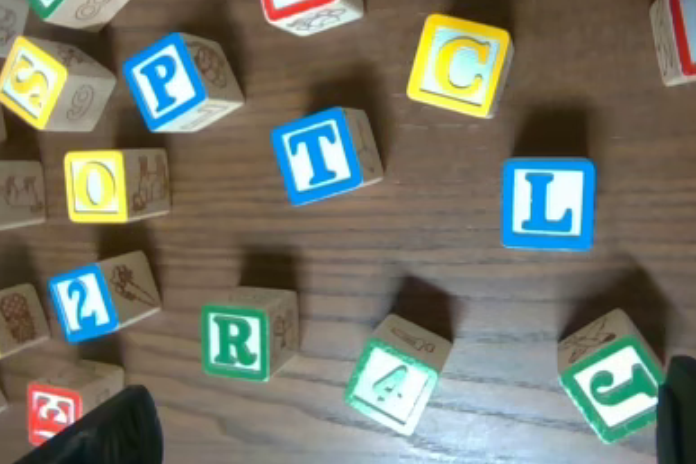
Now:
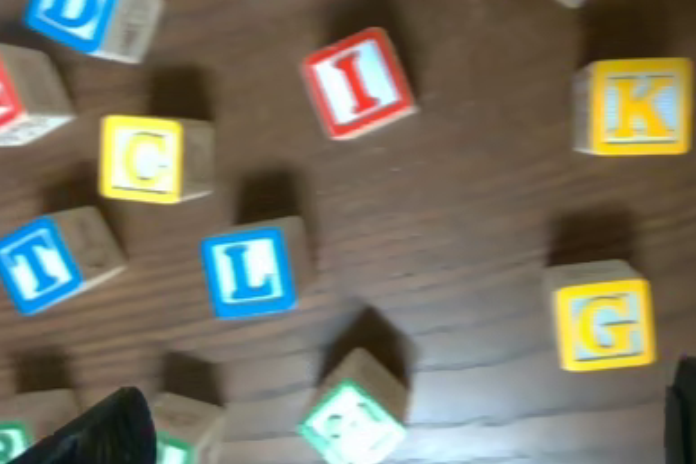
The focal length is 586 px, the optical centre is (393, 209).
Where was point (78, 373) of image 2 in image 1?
[305, 277]
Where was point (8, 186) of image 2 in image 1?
[277, 75]
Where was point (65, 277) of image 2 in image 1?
[345, 174]
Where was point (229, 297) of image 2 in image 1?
[519, 227]
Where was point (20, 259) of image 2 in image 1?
[300, 148]
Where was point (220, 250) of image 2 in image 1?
[521, 176]
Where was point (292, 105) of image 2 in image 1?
[605, 39]
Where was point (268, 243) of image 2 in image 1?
[578, 178]
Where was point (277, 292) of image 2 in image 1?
[575, 231]
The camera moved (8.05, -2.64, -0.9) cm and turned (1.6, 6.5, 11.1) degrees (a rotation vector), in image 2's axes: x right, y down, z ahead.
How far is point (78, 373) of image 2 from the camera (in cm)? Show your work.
In image 1: (305, 277)
Lens distortion: small
Corrected for the turn = (305, 277) rotated by (-1.6, -6.5, -11.1) degrees = (252, 318)
Disparity in x = 252 - 78 = 174 px
Pixels from centre = 252 - 393 = -141 px
Depth = (focal length * move right - pixels from centre * move ahead) / disparity = (586 * 8.05 - (-141) * (-0.9)) / 174 = (4717.3 - 126.9) / 174 = 4590.4 / 174 = 26.4 cm
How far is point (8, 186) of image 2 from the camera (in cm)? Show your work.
In image 1: (277, 75)
Lens distortion: small
Corrected for the turn = (277, 75) rotated by (-1.6, -6.5, -11.1) degrees = (184, 120)
Disparity in x = 184 - 8 = 176 px
Pixels from centre = 184 - 393 = -209 px
Depth = (focal length * move right - pixels from centre * move ahead) / disparity = (586 * 8.05 - (-209) * (-0.9)) / 176 = (4717.3 - 188.1) / 176 = 4529.2 / 176 = 25.7 cm
